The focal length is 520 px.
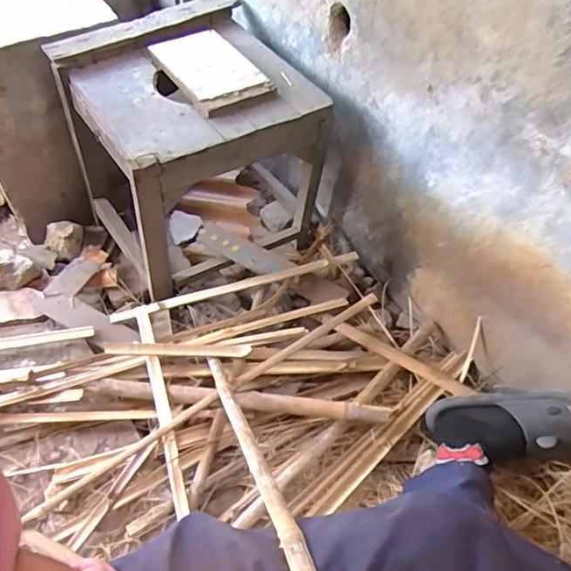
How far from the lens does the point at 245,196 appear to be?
1.393 meters

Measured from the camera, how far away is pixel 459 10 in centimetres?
78.4

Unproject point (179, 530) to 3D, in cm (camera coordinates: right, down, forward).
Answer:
(-12.0, 27.5, 58.2)

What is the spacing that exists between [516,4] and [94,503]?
103.3 cm

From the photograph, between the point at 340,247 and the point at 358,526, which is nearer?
the point at 358,526

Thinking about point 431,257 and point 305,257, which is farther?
point 305,257

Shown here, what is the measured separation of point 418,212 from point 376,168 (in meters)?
0.135

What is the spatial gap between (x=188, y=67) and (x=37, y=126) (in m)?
0.373

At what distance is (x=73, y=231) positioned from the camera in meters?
1.270

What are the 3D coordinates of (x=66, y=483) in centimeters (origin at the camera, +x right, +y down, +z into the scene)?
(-38.6, 34.9, 89.8)

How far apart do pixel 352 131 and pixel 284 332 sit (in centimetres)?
45.5

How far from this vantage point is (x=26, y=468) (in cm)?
92.5

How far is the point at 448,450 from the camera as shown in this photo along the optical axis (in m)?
0.922

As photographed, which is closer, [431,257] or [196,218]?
[431,257]

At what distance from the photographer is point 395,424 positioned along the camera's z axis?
102.2 cm

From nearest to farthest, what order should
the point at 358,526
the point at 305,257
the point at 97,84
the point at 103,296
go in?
the point at 358,526 → the point at 97,84 → the point at 103,296 → the point at 305,257

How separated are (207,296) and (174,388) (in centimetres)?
24.1

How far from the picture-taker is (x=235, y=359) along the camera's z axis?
3.456 ft

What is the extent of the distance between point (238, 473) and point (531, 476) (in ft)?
1.755

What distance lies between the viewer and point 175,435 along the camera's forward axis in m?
0.986

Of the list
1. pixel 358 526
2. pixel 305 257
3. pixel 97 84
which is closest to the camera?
pixel 358 526

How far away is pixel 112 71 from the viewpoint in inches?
40.71

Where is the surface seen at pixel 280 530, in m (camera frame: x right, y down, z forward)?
(-0.006, 0.268, 0.571)
